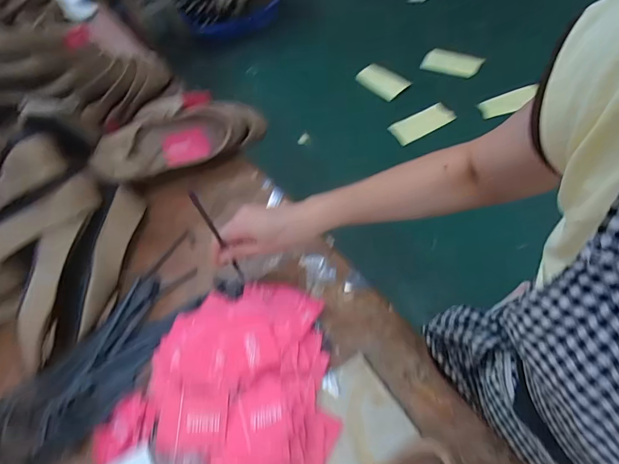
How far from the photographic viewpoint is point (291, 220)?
0.466 meters

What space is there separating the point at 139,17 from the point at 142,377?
2.435m

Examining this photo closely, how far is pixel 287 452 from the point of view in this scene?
15.55 inches

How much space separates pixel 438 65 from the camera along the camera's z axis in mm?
1982

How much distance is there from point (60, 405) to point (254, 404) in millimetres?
270

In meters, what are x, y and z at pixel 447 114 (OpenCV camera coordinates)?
(0.656, -0.560, 1.816)

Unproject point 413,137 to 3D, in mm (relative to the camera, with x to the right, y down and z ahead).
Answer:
(504, -457, 1850)

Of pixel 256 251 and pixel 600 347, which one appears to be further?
pixel 256 251

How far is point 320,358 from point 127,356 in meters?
0.264

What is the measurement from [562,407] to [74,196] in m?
0.635

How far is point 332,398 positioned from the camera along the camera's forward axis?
1.409ft

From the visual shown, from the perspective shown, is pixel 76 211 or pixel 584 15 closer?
pixel 584 15

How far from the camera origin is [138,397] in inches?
18.74

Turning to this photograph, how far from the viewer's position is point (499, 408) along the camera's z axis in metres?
0.414

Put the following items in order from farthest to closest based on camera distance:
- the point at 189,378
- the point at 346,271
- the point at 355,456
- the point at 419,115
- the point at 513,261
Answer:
the point at 419,115 → the point at 513,261 → the point at 346,271 → the point at 189,378 → the point at 355,456

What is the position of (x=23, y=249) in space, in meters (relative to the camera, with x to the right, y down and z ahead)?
(-0.418, 0.025, 0.556)

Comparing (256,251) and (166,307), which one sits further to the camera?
(166,307)

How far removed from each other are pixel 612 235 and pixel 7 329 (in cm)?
76.2

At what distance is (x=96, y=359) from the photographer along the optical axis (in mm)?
515

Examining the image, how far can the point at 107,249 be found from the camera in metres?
0.590

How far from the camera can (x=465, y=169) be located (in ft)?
1.408

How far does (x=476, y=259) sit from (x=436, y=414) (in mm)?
1003

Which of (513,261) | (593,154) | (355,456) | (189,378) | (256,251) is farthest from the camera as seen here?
(513,261)
